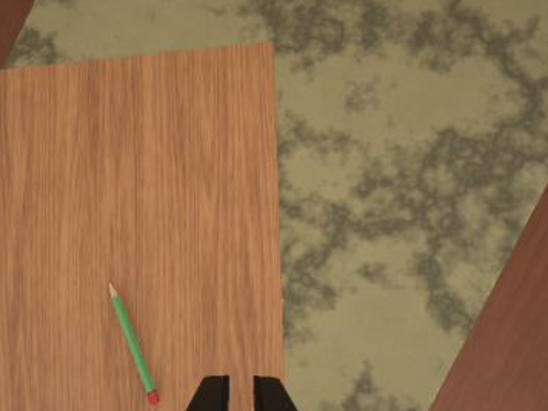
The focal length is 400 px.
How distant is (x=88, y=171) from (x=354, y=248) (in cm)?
26.9

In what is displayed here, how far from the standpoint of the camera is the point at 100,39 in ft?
1.320

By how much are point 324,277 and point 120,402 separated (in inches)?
8.97

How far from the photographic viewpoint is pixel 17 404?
36.1 centimetres

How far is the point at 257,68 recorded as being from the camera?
0.391m

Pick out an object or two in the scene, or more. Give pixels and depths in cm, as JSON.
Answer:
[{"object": "pencil", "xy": [134, 347], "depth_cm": 35.5}]

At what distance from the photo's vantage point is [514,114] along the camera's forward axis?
377 millimetres

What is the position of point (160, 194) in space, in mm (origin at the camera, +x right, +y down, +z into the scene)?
(-111, -10, 380)

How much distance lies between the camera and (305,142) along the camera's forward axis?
0.381 m

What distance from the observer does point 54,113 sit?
1.294 feet

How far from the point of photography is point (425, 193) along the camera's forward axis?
37.2 centimetres

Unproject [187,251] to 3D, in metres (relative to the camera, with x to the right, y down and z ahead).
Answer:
(-0.084, 0.044, 0.373)

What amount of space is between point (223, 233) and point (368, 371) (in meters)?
0.179

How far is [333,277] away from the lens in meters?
0.366
